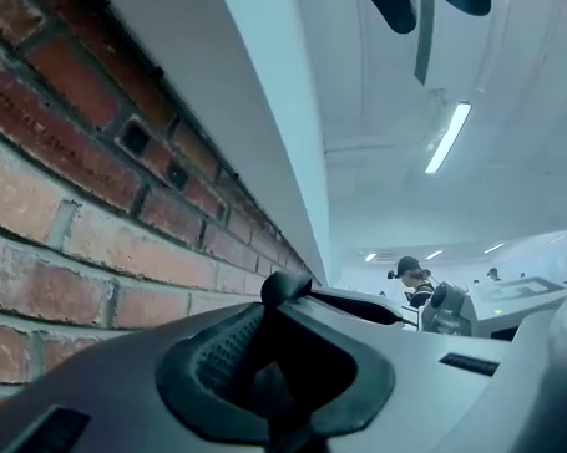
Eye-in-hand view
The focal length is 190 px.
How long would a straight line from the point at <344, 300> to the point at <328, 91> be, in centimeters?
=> 209.6cm
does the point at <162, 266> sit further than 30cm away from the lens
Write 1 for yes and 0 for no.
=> 0
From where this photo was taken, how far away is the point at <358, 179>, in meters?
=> 2.743m
